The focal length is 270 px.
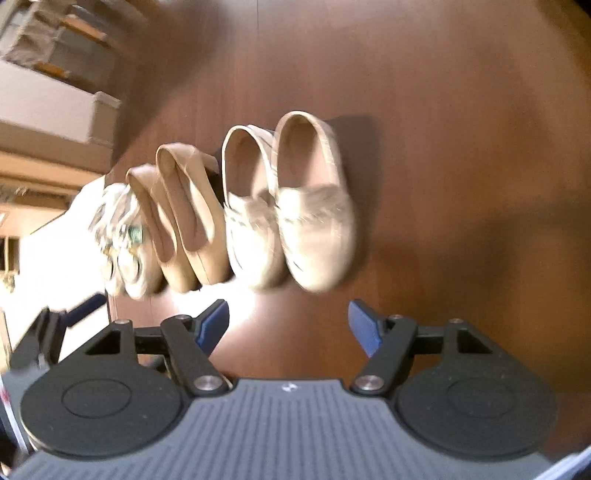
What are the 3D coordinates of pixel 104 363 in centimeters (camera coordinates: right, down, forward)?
(-5.7, 3.4, 6.1)

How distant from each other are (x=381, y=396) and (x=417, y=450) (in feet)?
0.064

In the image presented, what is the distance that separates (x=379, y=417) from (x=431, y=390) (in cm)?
1.6

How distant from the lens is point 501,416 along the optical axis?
0.135 feet

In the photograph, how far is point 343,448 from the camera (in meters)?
0.043

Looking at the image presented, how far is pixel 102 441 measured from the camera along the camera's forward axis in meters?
0.035

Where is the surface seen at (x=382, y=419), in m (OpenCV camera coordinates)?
(0.018, 0.037, 0.050)

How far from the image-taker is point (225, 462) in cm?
3.9

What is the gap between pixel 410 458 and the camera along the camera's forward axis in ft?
0.126

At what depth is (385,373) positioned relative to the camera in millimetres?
66

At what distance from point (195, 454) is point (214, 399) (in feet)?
0.059

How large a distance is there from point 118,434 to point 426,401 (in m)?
0.070

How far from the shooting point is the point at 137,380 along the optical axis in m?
0.057

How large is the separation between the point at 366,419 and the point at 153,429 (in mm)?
46

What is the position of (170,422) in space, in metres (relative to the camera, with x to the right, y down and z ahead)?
(-0.028, 0.038, 0.046)

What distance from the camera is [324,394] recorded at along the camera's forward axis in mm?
60

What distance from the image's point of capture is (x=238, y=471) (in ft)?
0.122
